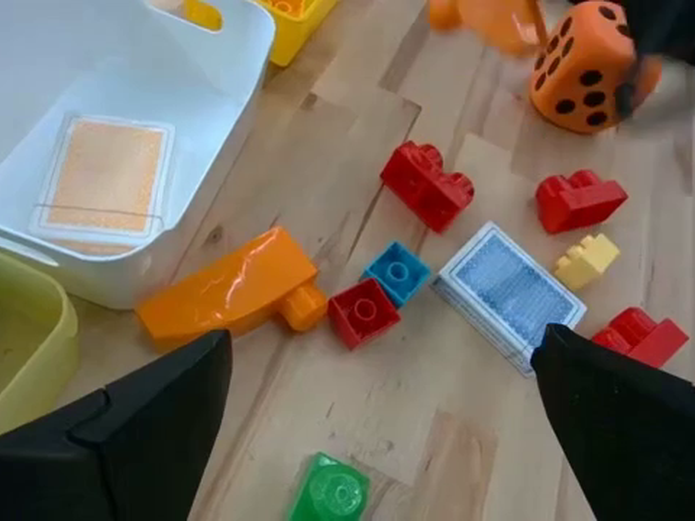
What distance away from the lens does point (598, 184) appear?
1.223 feet

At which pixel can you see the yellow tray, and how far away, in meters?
(19, 348), 0.240 meters

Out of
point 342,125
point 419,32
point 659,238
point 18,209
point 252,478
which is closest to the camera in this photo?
point 252,478

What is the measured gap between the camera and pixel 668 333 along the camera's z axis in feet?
1.039

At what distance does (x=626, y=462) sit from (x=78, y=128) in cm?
31.7

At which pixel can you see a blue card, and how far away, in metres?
(508, 290), 0.316 metres

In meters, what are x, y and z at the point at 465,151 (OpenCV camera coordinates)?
(0.098, -0.091, 0.392)

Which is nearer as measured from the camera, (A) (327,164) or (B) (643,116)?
(A) (327,164)

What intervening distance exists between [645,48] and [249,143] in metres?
0.244

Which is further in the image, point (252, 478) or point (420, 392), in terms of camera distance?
point (420, 392)

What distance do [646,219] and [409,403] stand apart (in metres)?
0.287

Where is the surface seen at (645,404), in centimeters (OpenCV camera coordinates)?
(4.6, 2.2, 7.2)

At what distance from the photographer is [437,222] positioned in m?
0.338

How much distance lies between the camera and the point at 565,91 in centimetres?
40.8

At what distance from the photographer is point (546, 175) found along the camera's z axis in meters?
0.404

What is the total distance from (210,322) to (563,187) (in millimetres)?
281

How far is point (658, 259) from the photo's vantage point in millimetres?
392

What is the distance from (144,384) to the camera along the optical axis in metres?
0.076

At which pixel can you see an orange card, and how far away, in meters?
[106,177], 0.275 meters

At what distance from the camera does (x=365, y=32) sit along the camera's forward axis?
0.430 m
